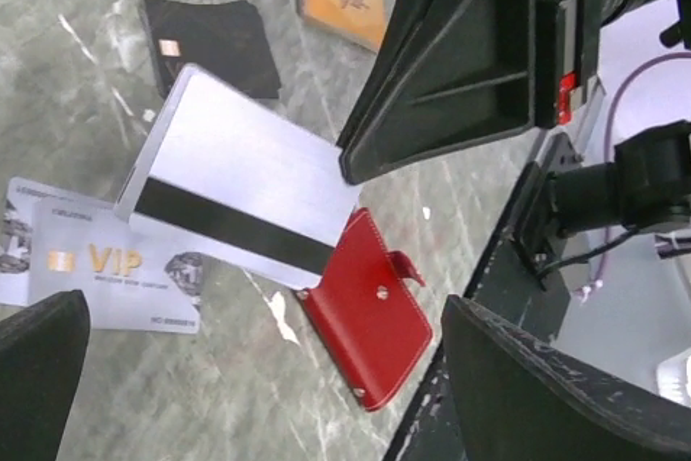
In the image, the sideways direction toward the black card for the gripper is left.
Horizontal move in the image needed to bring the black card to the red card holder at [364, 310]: right.
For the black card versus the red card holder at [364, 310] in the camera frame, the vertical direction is up.
